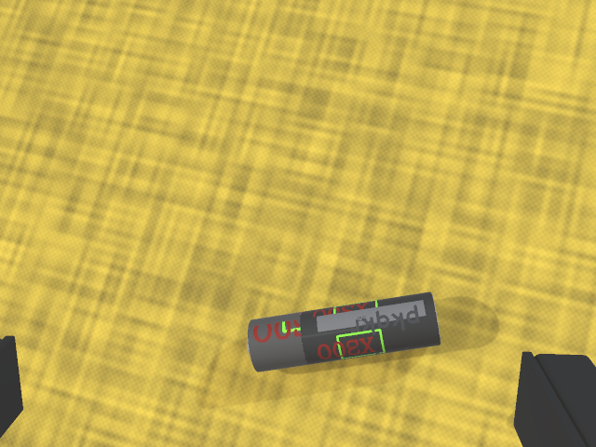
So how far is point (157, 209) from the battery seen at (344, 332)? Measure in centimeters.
About 7.2 cm apart.
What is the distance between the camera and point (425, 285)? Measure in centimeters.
Estimated at 19.0 cm.
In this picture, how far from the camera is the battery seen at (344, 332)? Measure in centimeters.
Somewhere near 17.6 cm.
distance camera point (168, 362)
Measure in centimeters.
Its depth is about 19.7 cm.
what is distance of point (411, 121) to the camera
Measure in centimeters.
The depth is 20.2 cm.
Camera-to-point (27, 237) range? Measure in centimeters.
21.4 cm, roughly.
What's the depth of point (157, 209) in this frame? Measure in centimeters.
It's about 20.9 cm away.
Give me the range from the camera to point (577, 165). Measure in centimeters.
The depth is 19.0 cm.
